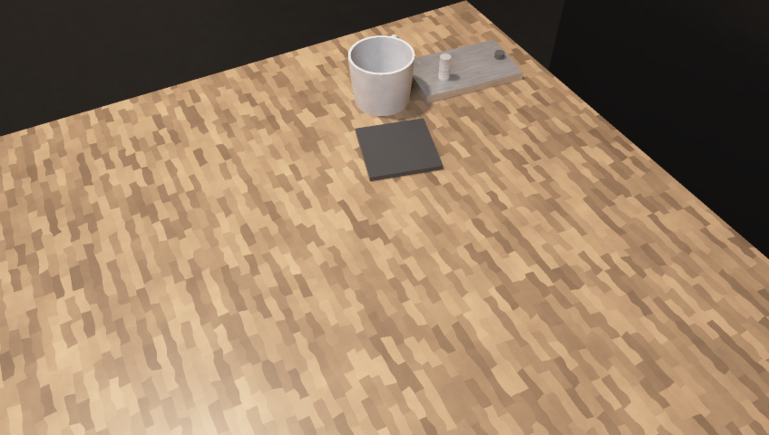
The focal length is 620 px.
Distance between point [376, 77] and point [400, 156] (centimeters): 10.5
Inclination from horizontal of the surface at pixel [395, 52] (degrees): 86
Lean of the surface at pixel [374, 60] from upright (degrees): 5
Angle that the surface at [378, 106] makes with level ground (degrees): 84
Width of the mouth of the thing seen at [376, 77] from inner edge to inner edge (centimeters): 8.0
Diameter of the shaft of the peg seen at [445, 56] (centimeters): 1.6
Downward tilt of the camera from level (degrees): 49
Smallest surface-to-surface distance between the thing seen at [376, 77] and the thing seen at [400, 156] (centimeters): 2.2
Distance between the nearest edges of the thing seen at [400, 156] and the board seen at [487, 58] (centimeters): 4.0
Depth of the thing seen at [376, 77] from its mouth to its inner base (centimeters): 6.7
